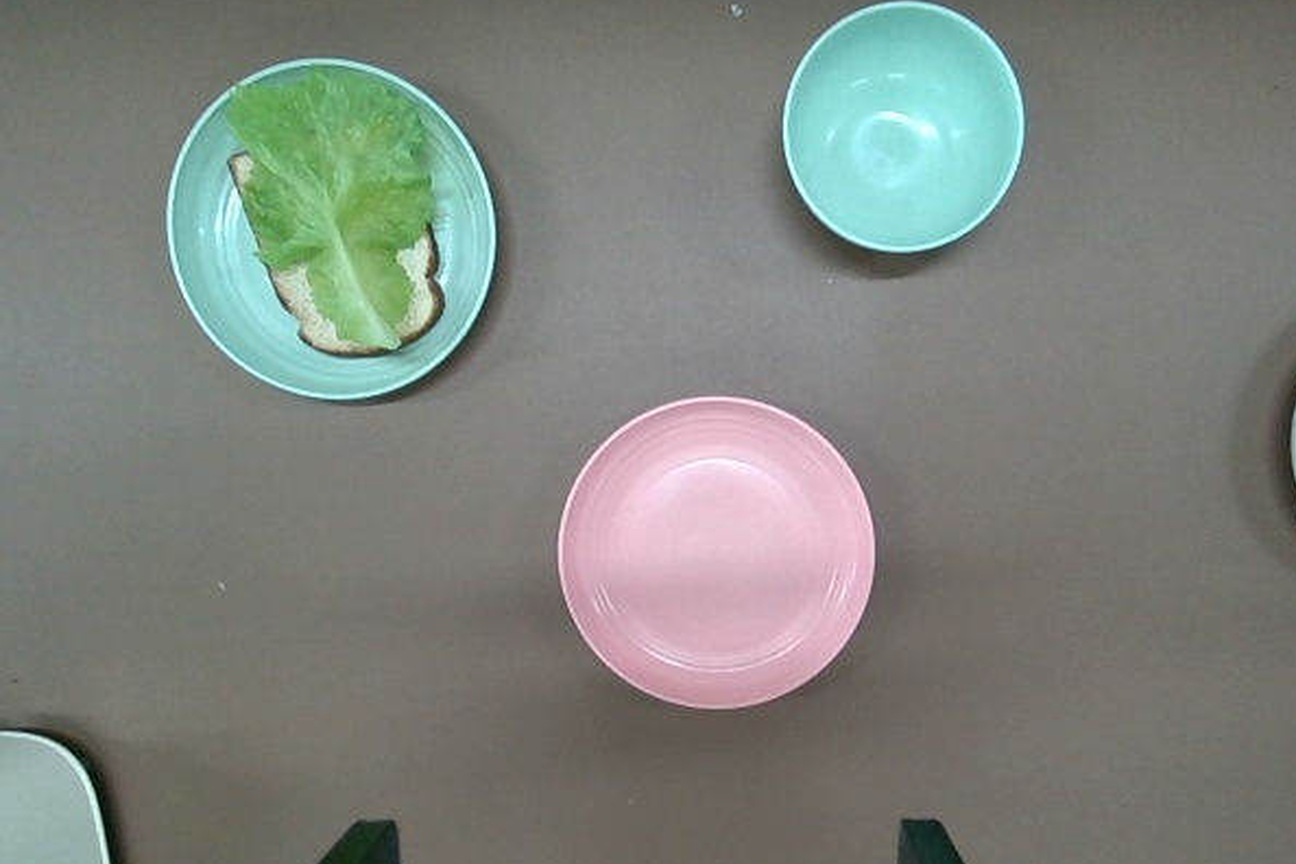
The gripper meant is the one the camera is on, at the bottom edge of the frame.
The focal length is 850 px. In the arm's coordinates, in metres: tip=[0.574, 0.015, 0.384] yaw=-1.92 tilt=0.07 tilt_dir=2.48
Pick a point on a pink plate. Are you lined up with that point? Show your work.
Pink plate: at (714, 542)
Where the gripper would land: (702, 524)
Offset right in the image: about 0.008 m
Offset up in the image: about -0.012 m
Image right, in the arm's axes = (cos(yaw), sin(yaw)) = (cos(-1.92), sin(-1.92)) = (-0.342, -0.940)
Image up, in the arm's axes = (-sin(yaw), cos(yaw)) = (0.940, -0.342)
Move = offset right * image right + offset up * image up = 0.008 * (-0.342, -0.940) + (-0.012) * (0.940, -0.342) = (-0.014, -0.003) m
New position = tip + move = (0.574, 0.015) + (-0.014, -0.003) = (0.560, 0.012) m
Length of the move = sqrt((-0.014)^2 + (-0.003)^2) = 0.014 m
Lined up (within 0.02 m)? 0.014 < 0.02, so yes
